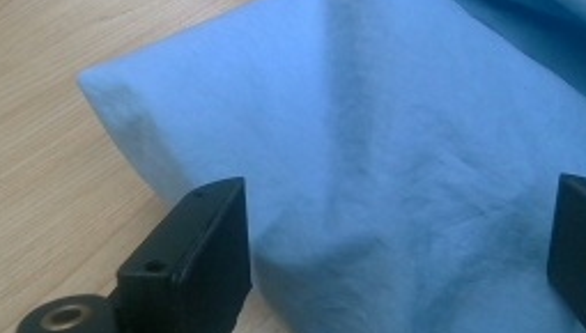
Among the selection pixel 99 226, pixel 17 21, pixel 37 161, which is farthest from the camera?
pixel 17 21

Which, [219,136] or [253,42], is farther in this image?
[253,42]

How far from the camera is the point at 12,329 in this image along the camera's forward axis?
15.2 cm

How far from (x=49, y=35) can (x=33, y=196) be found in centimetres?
8.8

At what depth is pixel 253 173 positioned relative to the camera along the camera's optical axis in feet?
0.35

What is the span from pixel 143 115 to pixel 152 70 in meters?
0.01

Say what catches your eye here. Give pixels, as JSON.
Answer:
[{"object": "blue shirt", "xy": [403, 171]}]

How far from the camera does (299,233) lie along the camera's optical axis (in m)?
0.10

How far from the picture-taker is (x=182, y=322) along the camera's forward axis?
0.07m

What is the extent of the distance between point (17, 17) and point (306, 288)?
21.5 cm

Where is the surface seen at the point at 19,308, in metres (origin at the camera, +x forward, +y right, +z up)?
(0.155, -0.080, -0.042)

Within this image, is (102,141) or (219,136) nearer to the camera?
(219,136)

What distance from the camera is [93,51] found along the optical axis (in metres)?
0.22

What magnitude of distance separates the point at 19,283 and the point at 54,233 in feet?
0.06

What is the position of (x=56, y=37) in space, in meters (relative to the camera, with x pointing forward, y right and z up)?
(0.231, -0.102, 0.056)

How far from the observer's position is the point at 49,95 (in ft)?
0.69

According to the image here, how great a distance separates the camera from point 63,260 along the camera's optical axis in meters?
0.16

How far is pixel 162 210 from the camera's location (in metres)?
0.17
